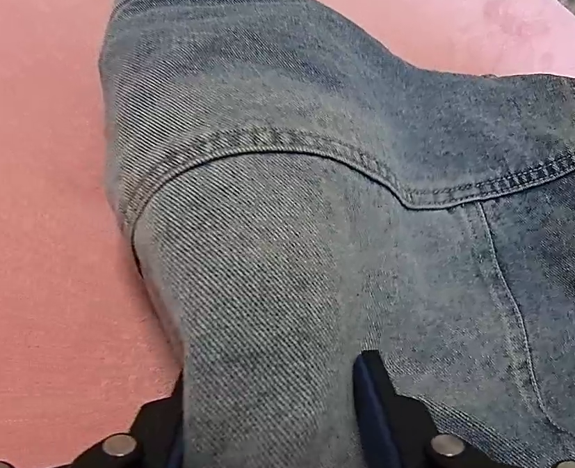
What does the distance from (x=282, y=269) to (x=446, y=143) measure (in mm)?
125

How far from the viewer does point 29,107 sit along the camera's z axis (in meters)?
0.225

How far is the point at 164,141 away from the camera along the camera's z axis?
0.132 meters

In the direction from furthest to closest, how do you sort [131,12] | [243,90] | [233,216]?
[131,12] > [243,90] > [233,216]

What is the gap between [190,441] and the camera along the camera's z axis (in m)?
0.088

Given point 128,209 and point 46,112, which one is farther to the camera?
point 46,112

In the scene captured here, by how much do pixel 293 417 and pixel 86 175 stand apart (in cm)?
16.6

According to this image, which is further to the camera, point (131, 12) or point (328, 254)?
point (131, 12)

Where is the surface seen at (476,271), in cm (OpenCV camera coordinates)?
(8.1, 1.5, 16.9)

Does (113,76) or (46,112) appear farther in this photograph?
(46,112)

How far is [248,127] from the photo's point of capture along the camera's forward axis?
0.433ft

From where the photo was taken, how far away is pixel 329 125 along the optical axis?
145 millimetres

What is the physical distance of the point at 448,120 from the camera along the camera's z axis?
0.199m

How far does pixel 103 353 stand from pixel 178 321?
67 millimetres

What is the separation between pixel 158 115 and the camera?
0.449 feet

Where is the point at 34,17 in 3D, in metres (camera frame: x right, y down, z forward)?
(-0.221, -0.195, 0.295)

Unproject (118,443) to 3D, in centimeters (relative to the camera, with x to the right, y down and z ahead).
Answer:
(-3.3, 4.1, 7.2)

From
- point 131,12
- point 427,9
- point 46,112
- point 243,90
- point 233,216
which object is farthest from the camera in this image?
point 427,9

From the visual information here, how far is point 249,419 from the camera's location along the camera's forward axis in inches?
3.58

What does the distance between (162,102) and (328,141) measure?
59mm

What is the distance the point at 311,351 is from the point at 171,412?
0.122 feet

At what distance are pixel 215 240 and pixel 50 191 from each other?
12.9cm

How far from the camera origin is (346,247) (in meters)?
0.127
